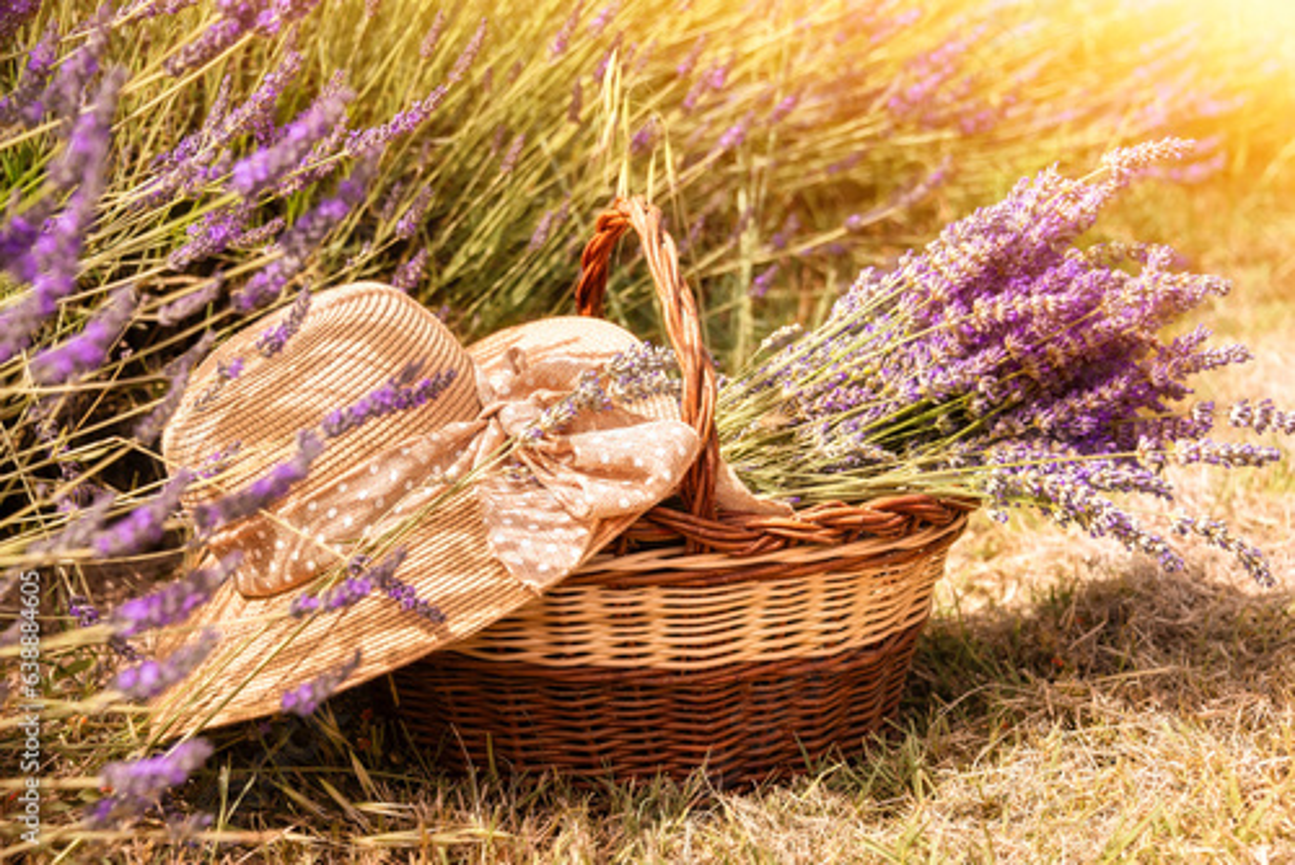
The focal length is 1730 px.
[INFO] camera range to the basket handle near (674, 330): 1.08 meters
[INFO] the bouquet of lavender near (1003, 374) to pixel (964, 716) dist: 0.25 meters
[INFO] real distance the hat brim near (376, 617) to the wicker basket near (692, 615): 0.20 meters
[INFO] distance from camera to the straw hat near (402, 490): 1.08 meters
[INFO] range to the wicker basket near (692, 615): 1.10 meters
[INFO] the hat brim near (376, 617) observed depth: 1.07 meters
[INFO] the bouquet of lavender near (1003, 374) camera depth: 1.21 meters
